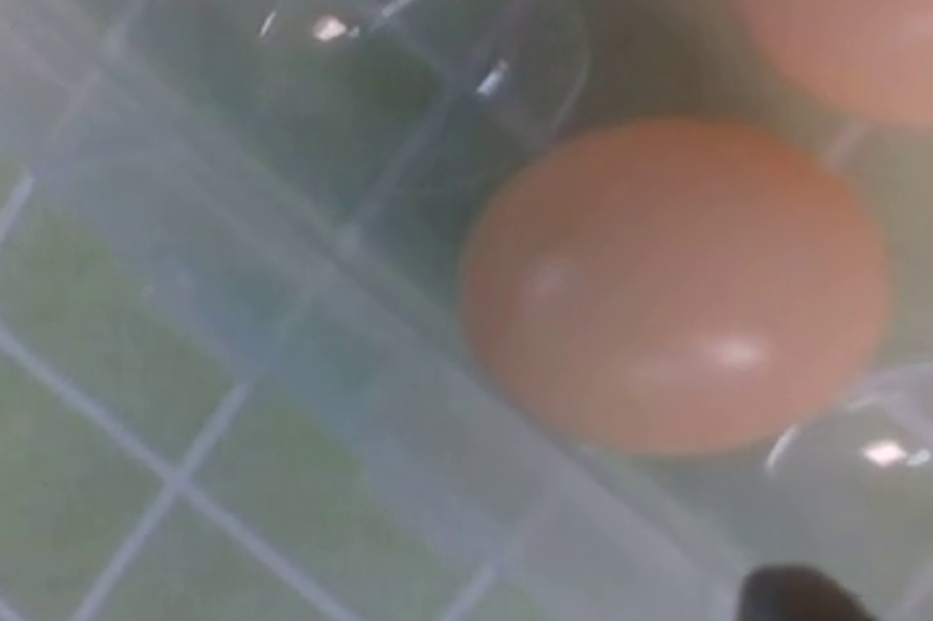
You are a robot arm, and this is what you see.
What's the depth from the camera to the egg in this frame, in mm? 194
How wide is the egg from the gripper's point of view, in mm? 52
